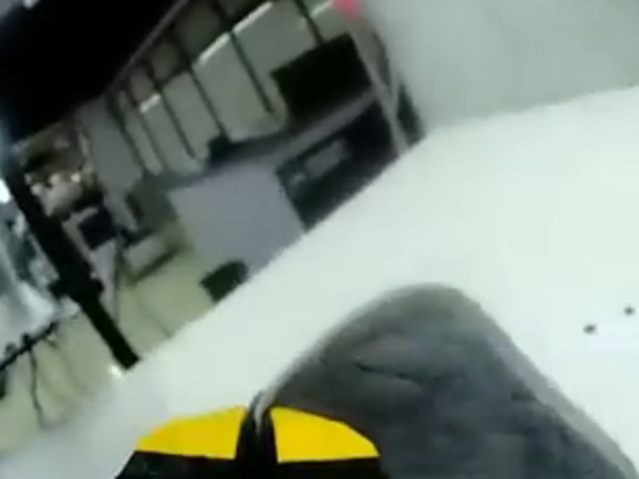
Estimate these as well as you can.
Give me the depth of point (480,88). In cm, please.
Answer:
Around 226.0cm.
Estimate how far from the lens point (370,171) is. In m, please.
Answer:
Around 2.515m.
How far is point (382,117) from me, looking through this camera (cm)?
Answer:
Around 257.7cm.
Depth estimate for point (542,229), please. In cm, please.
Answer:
Around 41.3cm.
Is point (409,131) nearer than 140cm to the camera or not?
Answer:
No.
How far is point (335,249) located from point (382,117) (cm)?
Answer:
Around 213.1cm.
